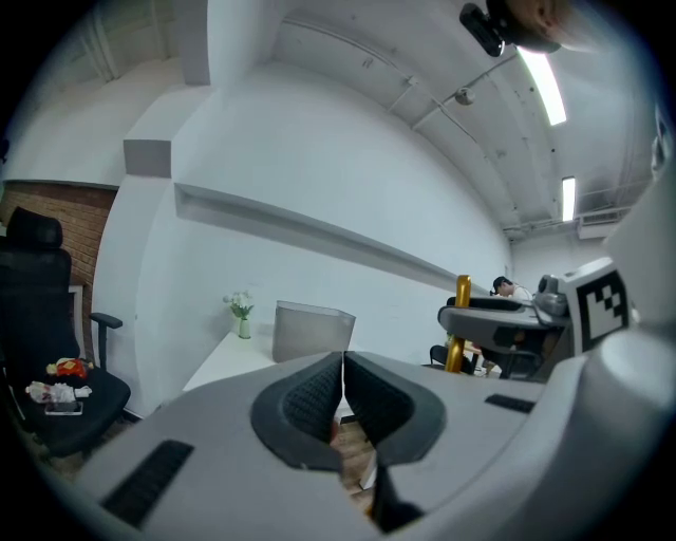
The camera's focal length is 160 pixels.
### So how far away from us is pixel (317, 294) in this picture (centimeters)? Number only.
103.7

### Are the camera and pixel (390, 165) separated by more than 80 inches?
Nope

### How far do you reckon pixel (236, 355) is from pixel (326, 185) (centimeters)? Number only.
103.2

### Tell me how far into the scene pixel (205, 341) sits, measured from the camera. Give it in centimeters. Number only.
73.0

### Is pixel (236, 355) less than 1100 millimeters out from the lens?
Yep

